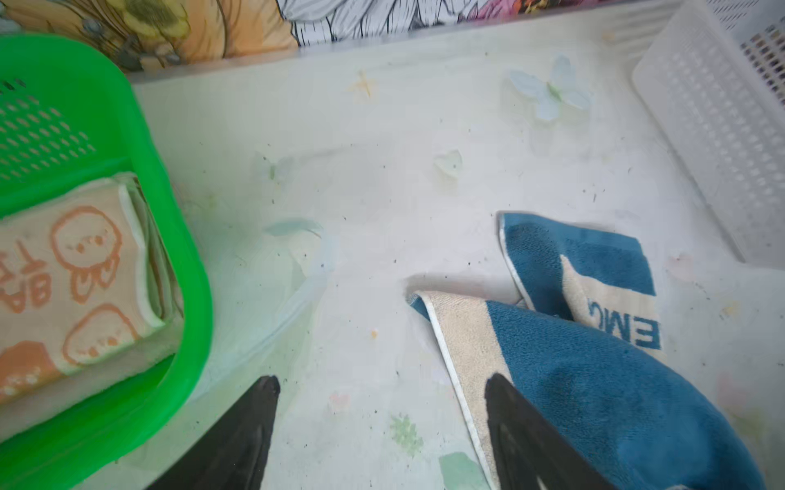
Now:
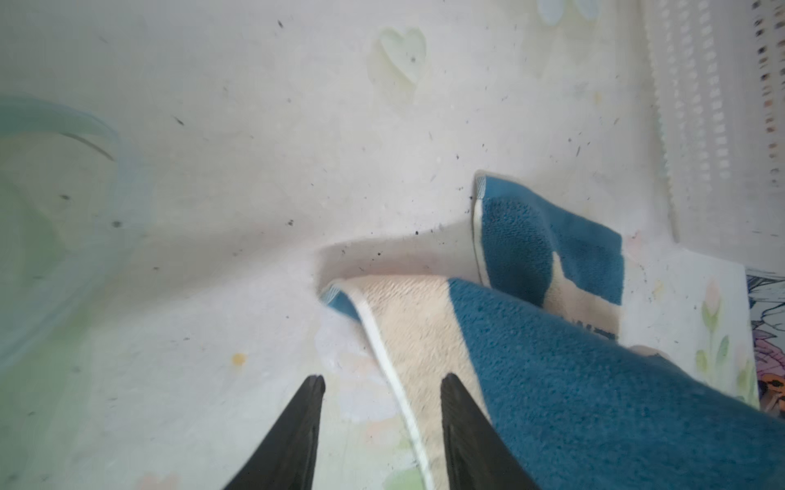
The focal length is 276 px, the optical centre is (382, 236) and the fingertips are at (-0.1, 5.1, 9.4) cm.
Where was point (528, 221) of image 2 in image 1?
[537, 237]
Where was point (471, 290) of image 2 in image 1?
[502, 307]
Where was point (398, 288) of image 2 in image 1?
[451, 300]
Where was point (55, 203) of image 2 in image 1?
[302, 258]
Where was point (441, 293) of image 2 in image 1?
[481, 308]
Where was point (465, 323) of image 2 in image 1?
[499, 331]
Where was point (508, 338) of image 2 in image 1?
[529, 337]
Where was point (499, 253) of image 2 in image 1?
[521, 262]
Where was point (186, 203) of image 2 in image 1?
[348, 254]
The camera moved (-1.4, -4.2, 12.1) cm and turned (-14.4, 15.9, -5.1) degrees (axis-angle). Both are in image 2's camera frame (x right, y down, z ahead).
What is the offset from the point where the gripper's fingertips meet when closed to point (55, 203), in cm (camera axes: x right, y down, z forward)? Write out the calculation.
Match in image 1: (302, 258)
Lens distortion: small
Corrected for the turn = (302, 258) rotated by (14.4, -15.9, 5.1) degrees = (208, 174)
Parallax in x = 208 - 55 = 153 px
Pixels from centre = 208 - 382 = -174 px
Depth = (focal length × move right - pixels from centre × move ahead) / parallax = (276 × (-1.4) - (-174) × 12.1) / 153 = (-386.4 - (-2105.4)) / 153 = 1719 / 153 = 11.2 cm
Right of the camera = (x - centre x) × depth / focal length = (55 - 382) × 11.2 / 276 = -13.3 cm
Down from the camera = (y - centre y) × depth / focal length = (203 - 236) × 11.2 / 276 = -1.3 cm
Offset = (right, down, depth) - fingertips = (-13.3, -1.3, 11.2) - (-0.1, 5.1, 9.4) = (-13.2, -6.4, 1.8) cm
Would the fingertips close on that exact spot? no
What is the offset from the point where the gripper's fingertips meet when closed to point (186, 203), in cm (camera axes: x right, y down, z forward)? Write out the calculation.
Match in image 1: (348, 254)
Lens distortion: small
Corrected for the turn = (348, 254) rotated by (14.4, -15.9, 5.1) degrees = (265, 175)
Parallax in x = 265 - 186 = 79 px
Pixels from centre = 265 - 382 = -117 px
Depth = (focal length × move right - pixels from centre × move ahead) / parallax = (276 × (-1.4) - (-117) × 12.1) / 79 = (-386.4 - (-1415.7)) / 79 = 1029.3 / 79 = 13.0 cm
Right of the camera ≈ -9.2 cm
Down from the camera ≈ -1.4 cm
Offset = (right, down, depth) - fingertips = (-9.2, -1.4, 13.0) - (-0.1, 5.1, 9.4) = (-9.1, -6.5, 3.6) cm
Would the fingertips close on that exact spot? no
